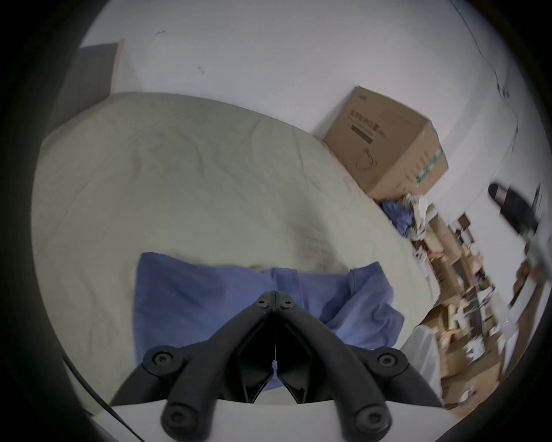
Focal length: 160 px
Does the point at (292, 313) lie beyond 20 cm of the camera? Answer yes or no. No.
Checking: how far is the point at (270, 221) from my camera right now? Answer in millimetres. 307 mm.
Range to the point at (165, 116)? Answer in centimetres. 40.2 cm.
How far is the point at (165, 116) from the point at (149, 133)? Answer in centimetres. 16.1 cm.
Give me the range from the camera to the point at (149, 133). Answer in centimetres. 31.1 cm.
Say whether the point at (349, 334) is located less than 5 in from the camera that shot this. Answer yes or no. No.
